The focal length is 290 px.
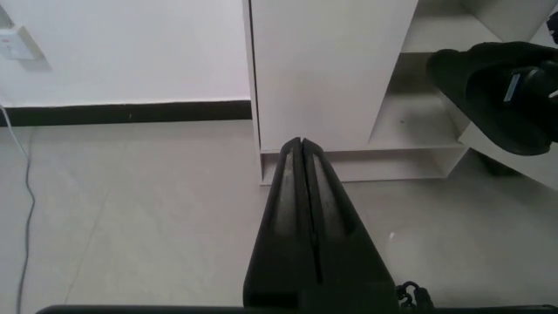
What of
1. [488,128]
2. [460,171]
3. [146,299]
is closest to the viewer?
[488,128]

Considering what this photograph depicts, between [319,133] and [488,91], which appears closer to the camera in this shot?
[488,91]

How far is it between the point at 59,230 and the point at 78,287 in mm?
117

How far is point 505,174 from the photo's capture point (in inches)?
22.89

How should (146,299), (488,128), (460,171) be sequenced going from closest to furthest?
(488,128) < (146,299) < (460,171)

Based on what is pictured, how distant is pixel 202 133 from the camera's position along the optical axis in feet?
2.041

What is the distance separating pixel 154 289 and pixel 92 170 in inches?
11.11

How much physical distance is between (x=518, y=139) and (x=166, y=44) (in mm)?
530

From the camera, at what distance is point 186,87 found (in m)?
0.582

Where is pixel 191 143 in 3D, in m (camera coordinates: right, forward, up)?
(-0.181, 0.604, 0.036)

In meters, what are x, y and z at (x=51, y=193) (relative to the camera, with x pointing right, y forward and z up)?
(-0.430, 0.536, -0.063)

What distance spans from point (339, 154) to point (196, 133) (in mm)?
310

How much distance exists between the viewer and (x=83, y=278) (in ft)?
1.475

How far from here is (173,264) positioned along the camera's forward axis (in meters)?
0.463

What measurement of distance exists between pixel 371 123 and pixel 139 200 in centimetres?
43.5

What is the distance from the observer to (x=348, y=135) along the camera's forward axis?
45.3 centimetres

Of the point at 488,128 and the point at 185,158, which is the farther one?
the point at 185,158

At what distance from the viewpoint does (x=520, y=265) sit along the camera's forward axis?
1.572 feet

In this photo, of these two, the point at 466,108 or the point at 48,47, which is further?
the point at 48,47

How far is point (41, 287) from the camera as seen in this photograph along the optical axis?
0.443 meters

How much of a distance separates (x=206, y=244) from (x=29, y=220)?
1.076 ft

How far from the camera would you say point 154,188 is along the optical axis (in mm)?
543

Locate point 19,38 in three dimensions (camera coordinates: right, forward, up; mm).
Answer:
(-434, 476, 206)
